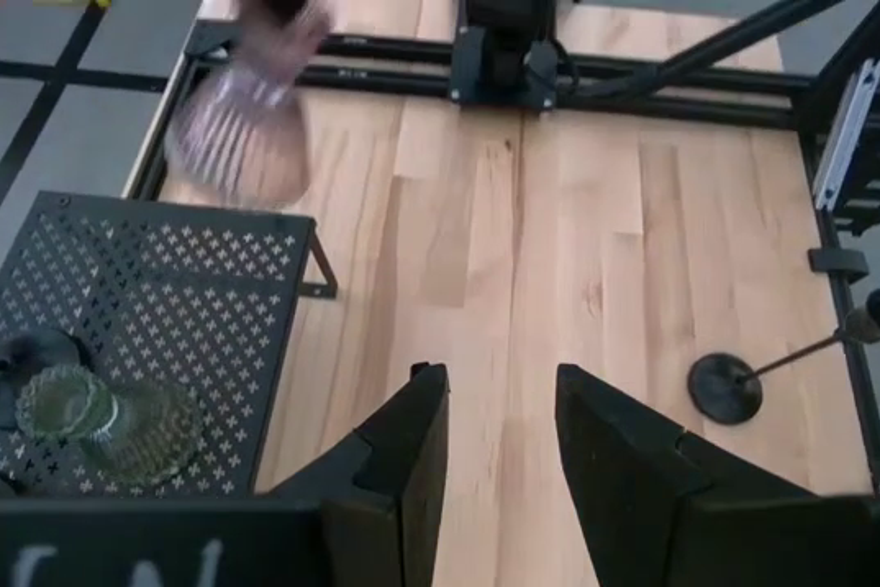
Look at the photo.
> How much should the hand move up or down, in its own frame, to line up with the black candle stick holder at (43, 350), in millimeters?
94 millimeters down
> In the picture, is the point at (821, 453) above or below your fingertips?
below
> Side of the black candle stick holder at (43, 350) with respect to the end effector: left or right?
left
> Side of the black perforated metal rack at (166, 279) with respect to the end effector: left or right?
left
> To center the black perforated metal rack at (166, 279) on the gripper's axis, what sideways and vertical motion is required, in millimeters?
224 millimeters to the left, then 62 millimeters down
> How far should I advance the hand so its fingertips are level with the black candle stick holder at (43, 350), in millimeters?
roughly 218 millimeters
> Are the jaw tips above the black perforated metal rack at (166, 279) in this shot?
no
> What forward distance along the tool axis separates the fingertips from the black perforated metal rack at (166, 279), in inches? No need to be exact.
roughly 11 inches
